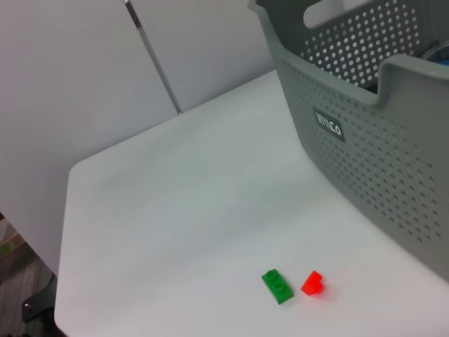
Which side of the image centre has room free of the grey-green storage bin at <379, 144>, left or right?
Left.
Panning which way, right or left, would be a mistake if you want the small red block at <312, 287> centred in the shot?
Left.
